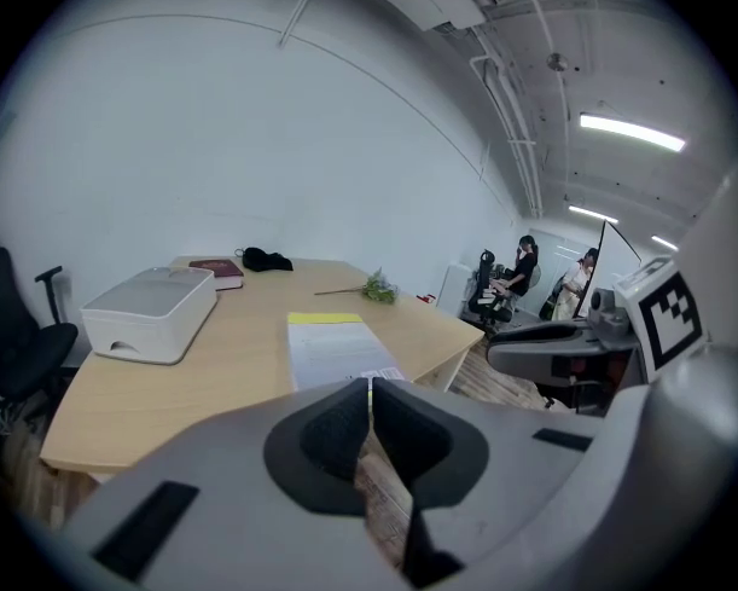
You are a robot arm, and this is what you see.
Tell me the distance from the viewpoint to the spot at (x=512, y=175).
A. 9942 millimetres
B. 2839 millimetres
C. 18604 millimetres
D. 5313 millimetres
B. 2839 millimetres
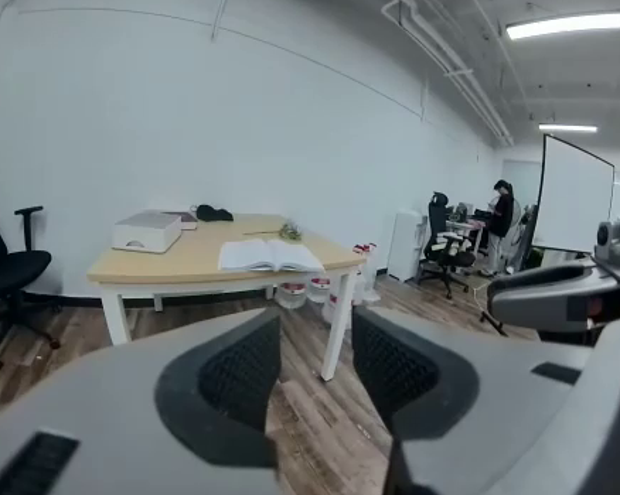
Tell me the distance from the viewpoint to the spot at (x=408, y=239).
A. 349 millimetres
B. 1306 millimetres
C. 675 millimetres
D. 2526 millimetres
D. 2526 millimetres
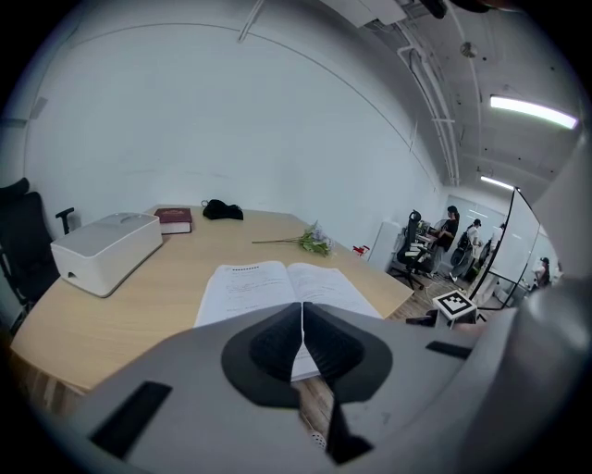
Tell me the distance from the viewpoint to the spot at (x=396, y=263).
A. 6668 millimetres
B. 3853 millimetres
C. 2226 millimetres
C. 2226 millimetres
